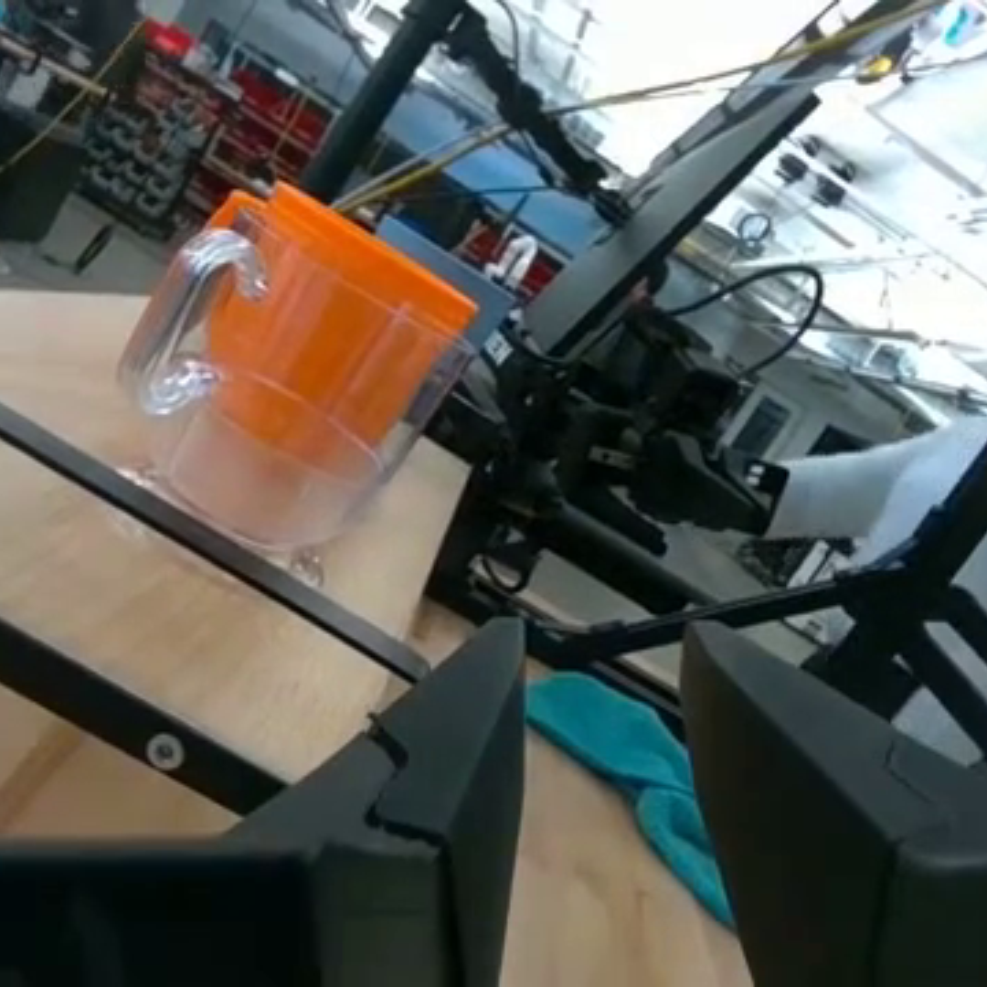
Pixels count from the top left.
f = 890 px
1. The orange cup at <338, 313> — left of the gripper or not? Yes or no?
yes
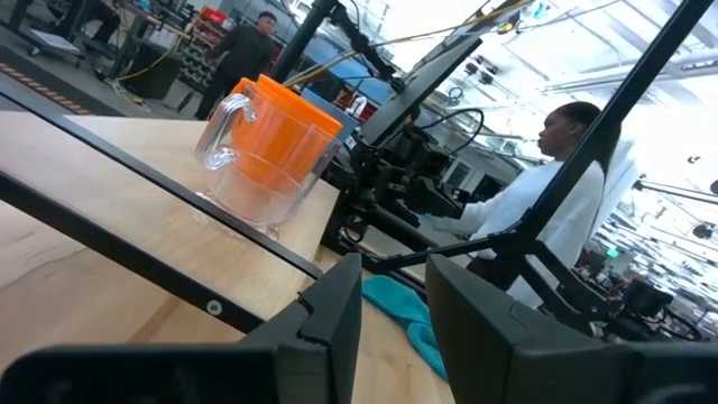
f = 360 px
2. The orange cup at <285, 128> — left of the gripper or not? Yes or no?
yes
